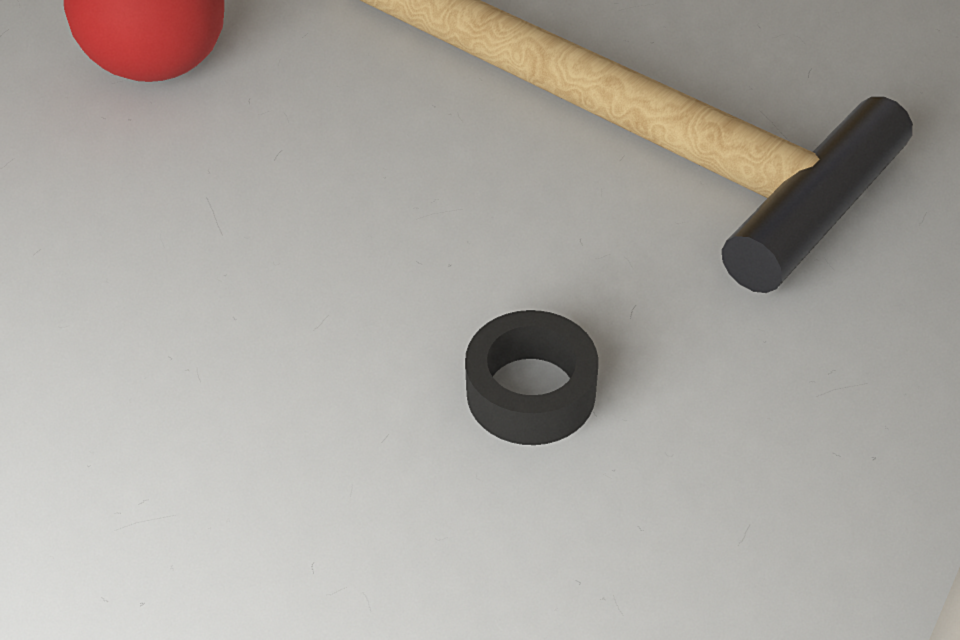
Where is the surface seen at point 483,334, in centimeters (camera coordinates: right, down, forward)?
(0.1, 0.5, 42.5)

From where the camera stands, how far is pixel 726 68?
0.558 m

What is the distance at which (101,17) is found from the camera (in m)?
0.514

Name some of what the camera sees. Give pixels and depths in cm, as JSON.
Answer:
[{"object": "hammer", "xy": [690, 132], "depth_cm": 49.6}]

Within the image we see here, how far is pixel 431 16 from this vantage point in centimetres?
56.1

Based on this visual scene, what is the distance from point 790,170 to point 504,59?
0.147 metres

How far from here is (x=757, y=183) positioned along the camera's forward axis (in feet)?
1.590

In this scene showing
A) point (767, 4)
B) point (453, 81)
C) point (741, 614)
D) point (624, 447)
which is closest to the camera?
point (741, 614)

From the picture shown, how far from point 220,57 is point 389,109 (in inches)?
3.76

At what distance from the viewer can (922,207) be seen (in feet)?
1.614

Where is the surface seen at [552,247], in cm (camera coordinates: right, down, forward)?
(3.0, -3.0, 48.1)

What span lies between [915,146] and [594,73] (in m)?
0.146

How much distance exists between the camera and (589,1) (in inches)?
23.53

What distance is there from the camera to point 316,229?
1.610 ft

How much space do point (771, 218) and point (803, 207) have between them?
1.5 centimetres

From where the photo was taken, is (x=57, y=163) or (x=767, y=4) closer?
(x=57, y=163)

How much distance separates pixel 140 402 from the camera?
0.432 m

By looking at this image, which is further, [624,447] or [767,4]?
[767,4]
